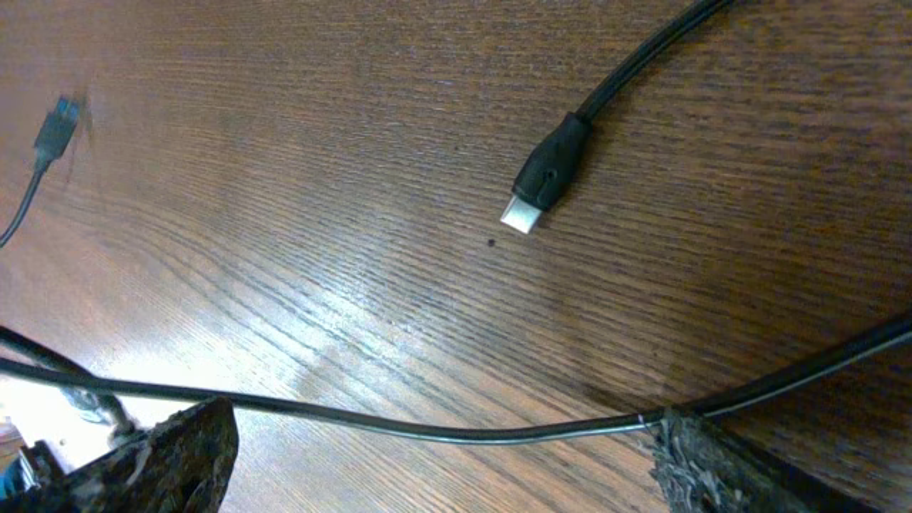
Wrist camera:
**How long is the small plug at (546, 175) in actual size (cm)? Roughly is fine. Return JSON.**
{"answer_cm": 3}

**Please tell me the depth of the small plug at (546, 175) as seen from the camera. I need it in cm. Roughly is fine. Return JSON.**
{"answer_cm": 10}

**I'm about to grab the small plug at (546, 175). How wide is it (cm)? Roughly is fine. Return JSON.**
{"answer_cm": 1}

